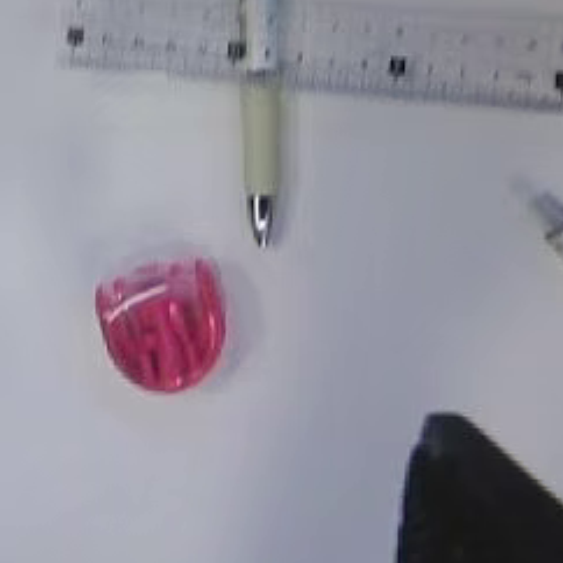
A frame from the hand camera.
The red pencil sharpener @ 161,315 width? 3.8 centimeters
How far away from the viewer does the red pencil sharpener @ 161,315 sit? 34.7 centimeters
